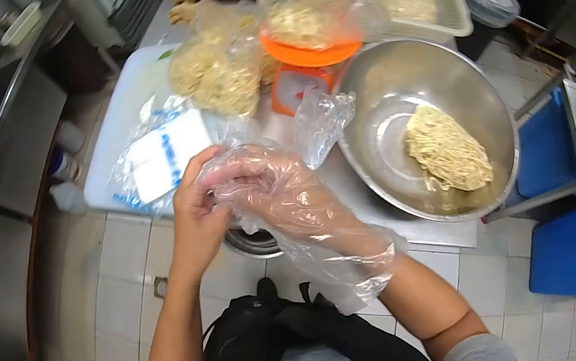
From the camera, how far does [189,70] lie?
53.8 centimetres

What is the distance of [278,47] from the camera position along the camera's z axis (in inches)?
17.42

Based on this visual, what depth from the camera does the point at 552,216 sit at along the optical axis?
1.131 meters

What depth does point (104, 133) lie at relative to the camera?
57.6cm

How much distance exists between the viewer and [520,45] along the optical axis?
5.323 feet

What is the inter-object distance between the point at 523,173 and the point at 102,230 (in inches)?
83.57

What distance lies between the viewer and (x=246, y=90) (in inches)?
20.21

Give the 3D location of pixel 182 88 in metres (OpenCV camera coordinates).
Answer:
(-0.205, -0.182, 0.558)

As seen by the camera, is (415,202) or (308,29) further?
(415,202)

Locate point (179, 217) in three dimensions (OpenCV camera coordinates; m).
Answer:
(-0.111, 0.036, 0.298)

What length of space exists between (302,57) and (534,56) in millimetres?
2416

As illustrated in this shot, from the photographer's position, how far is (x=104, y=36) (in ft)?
4.606

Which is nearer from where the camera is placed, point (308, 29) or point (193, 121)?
point (308, 29)

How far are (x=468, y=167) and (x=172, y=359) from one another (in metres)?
0.519

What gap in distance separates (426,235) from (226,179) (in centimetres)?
40.3

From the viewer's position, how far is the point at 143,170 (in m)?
0.527

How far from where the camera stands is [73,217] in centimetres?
137.4

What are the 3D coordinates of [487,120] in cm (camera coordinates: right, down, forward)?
(34.7, -11.5, 45.2)

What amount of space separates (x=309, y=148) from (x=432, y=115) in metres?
0.304

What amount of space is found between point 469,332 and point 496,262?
131.5cm
